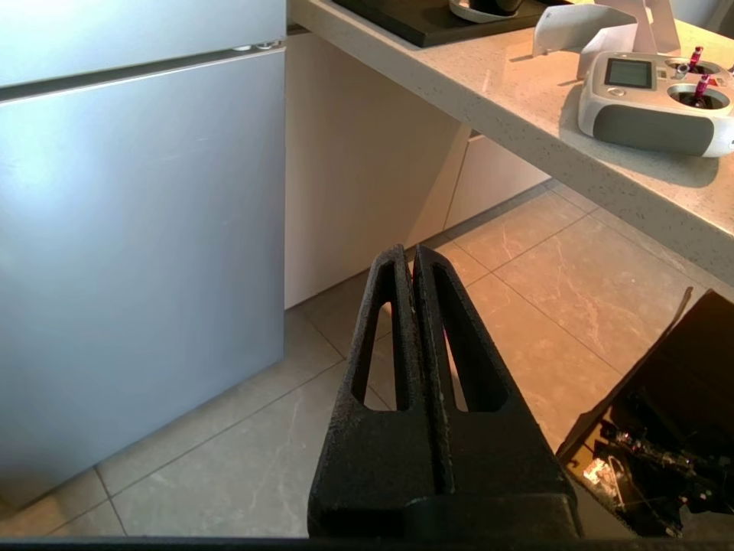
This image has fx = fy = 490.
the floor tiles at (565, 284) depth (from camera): 1586 mm
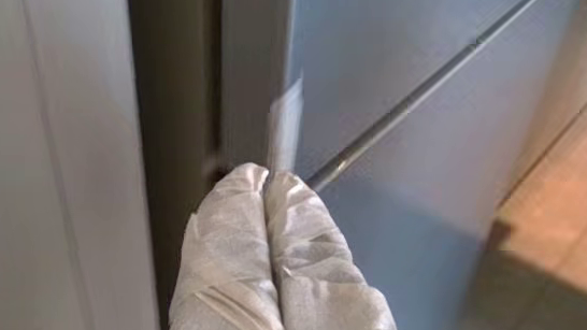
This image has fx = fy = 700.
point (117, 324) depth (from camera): 523 mm
